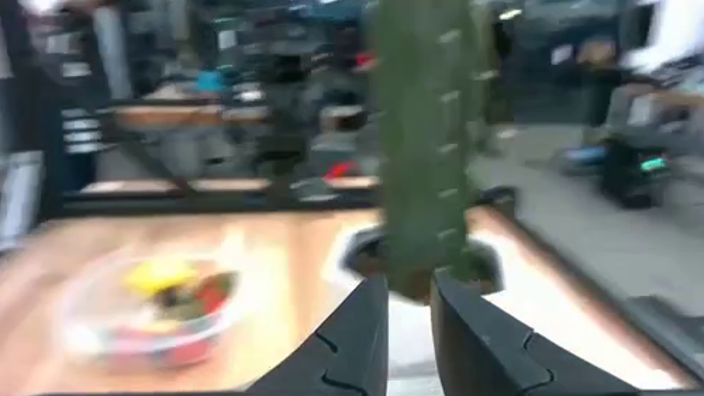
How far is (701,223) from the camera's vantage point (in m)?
3.049

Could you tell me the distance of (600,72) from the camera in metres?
4.188

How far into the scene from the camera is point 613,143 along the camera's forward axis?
3354 mm

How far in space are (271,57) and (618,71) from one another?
4.241m

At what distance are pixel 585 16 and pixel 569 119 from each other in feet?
3.336

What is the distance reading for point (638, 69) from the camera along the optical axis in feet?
12.037

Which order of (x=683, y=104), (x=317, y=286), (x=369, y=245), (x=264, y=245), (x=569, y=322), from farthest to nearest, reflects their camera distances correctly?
(x=683, y=104) → (x=264, y=245) → (x=317, y=286) → (x=569, y=322) → (x=369, y=245)

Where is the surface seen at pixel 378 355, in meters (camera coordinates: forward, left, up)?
(0.069, -0.004, -0.024)

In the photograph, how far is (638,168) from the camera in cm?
317.0

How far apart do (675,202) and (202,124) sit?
342.3cm

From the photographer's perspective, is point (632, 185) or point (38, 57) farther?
point (632, 185)

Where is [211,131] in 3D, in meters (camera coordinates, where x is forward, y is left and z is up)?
(1.780, 0.527, 0.249)

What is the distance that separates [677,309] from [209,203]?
2.245 meters

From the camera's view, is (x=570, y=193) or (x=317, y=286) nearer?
(x=317, y=286)

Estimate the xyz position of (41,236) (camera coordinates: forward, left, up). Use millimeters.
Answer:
(668, 438, -54)

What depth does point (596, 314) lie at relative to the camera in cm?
50.2

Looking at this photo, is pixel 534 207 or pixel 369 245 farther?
pixel 534 207

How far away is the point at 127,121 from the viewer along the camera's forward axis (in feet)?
5.766

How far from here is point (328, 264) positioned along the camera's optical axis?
0.607 m

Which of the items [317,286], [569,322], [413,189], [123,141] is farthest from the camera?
[123,141]

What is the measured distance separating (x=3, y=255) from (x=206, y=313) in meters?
0.361

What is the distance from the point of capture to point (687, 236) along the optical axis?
2.840 m

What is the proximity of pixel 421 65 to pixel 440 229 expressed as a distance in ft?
0.331
